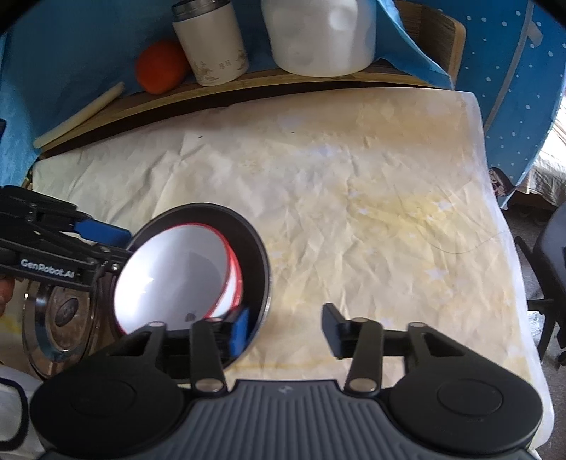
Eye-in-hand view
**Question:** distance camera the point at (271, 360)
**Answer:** 6.8 in

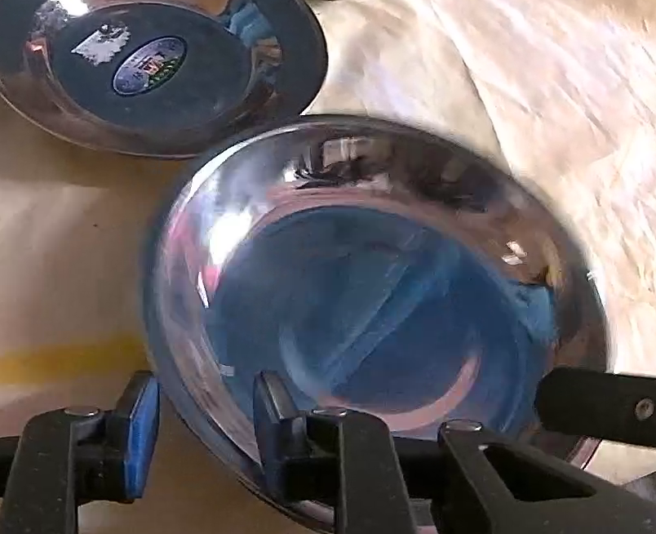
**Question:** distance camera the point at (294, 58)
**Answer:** 11.0 in

